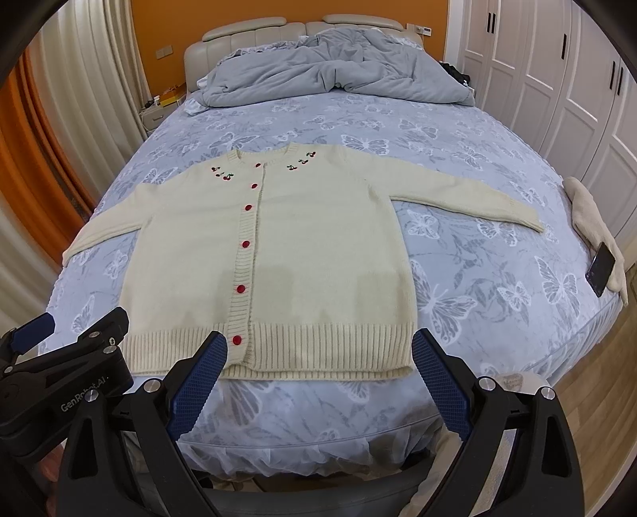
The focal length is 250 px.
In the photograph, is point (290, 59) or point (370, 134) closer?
point (370, 134)

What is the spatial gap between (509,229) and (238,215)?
1.857 feet

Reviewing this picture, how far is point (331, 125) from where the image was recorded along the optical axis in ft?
2.289

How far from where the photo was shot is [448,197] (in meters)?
0.472

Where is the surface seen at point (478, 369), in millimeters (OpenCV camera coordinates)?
(218, 140, 267)

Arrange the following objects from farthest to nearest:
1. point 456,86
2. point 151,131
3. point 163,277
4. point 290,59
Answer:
point 151,131 > point 290,59 > point 456,86 > point 163,277

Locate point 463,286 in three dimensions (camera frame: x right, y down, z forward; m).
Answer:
(0.231, 0.031, 0.348)

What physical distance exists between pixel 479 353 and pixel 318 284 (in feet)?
0.841

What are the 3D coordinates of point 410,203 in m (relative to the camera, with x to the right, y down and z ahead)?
(0.182, -0.129, 0.462)

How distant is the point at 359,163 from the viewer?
1.748 ft

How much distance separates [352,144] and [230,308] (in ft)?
1.739

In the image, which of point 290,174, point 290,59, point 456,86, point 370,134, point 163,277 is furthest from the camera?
point 290,59

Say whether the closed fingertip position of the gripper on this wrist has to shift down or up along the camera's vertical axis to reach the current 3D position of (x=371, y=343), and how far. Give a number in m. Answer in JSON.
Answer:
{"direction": "down", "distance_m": 0.060}

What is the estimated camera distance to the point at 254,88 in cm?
89.2

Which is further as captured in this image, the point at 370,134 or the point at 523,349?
the point at 370,134

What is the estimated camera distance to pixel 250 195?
477mm

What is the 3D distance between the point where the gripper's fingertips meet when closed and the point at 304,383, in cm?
18.6

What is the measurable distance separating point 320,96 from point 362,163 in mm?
662

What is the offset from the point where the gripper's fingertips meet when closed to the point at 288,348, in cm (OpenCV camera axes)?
(-4.0, 6.5, 17.0)

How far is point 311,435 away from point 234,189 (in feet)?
1.594

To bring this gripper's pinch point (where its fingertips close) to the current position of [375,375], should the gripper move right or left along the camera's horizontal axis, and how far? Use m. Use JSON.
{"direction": "right", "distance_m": 0.067}

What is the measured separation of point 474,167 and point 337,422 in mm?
704

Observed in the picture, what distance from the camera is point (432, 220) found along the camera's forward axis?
1.423ft

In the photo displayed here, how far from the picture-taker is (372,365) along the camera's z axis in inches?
11.09

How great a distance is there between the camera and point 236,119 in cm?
80.3

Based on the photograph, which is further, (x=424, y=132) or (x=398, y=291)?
(x=424, y=132)

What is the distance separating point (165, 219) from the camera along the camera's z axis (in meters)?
0.446
